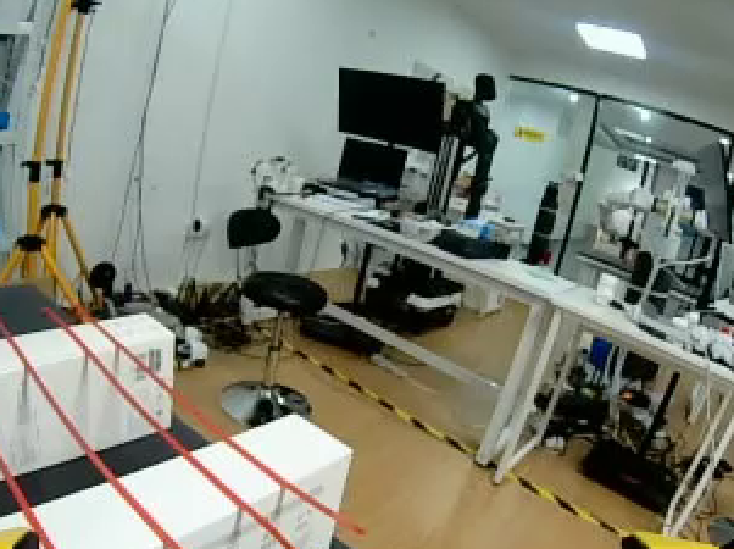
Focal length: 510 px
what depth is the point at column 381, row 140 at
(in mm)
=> 2619 millimeters
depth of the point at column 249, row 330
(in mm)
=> 2712 millimeters
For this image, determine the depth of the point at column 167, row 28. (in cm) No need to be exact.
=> 241 centimeters
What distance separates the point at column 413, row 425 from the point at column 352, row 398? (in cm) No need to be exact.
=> 31 centimeters
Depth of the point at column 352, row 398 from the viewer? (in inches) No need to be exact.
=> 89 inches
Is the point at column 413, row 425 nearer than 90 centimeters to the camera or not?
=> no
